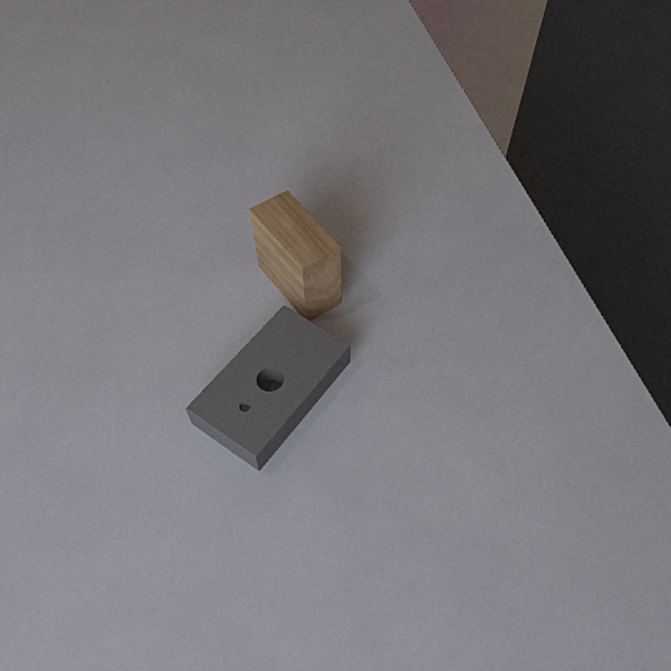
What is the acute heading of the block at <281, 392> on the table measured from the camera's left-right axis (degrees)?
54 deg

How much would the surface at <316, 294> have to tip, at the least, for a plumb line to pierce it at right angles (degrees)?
90 deg

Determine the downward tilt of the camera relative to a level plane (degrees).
56 deg

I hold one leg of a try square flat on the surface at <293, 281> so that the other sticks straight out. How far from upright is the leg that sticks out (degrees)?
90 deg

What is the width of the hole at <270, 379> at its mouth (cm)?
2 centimeters

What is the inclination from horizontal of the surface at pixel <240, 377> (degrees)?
0 deg

